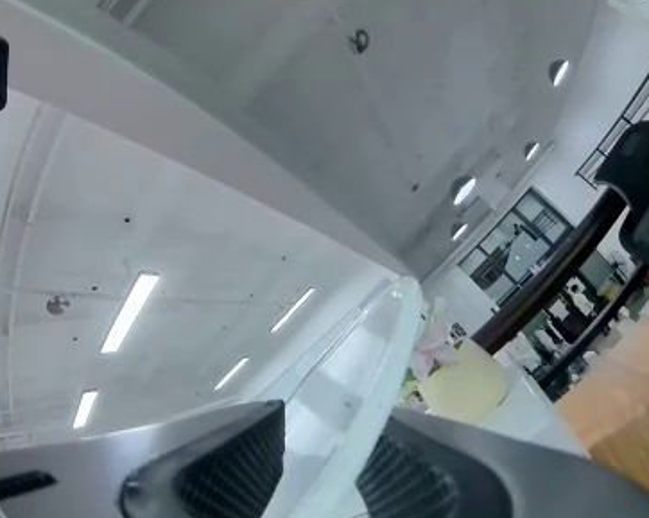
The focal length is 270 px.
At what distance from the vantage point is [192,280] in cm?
309.2

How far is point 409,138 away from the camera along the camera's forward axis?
9.661ft

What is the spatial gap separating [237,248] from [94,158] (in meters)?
1.836

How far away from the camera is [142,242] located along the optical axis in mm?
2415

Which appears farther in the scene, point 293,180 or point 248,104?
point 248,104

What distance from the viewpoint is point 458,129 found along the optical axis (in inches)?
128.33

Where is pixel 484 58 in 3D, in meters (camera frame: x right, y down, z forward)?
(1.898, -2.398, 2.550)

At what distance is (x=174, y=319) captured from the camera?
3273mm

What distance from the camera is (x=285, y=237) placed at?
357.7 centimetres

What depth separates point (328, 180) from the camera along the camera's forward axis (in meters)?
2.737

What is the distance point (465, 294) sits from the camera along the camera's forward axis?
5790mm

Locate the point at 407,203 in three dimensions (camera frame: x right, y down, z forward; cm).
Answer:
(123.2, -82.8, 389.7)

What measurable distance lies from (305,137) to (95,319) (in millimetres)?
3039

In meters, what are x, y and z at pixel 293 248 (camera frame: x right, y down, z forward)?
(-0.443, -0.155, 3.816)

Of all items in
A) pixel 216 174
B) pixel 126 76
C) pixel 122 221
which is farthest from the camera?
pixel 122 221

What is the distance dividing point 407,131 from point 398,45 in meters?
0.990

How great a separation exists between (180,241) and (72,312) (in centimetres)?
148.0

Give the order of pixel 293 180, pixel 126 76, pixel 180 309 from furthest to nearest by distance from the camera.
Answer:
pixel 180 309
pixel 293 180
pixel 126 76

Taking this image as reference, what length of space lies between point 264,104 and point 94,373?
13.134ft

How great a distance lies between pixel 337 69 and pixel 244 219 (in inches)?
72.06

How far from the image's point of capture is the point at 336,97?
2122 mm

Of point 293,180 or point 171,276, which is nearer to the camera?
point 293,180
